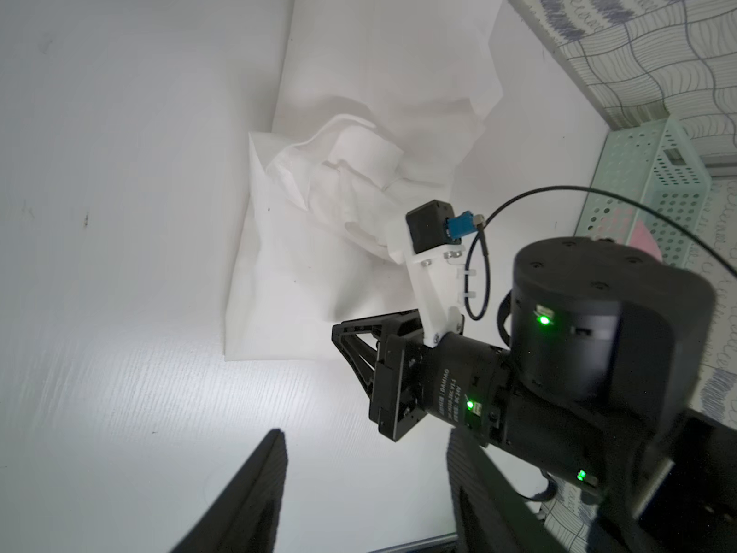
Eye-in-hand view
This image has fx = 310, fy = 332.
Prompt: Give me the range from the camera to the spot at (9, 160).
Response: Roughly 7.9 in

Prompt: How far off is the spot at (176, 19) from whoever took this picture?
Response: Roughly 8.9 in

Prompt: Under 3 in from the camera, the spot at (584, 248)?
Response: No

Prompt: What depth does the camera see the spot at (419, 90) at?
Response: Roughly 13.1 in

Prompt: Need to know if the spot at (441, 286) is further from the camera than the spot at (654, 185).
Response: No

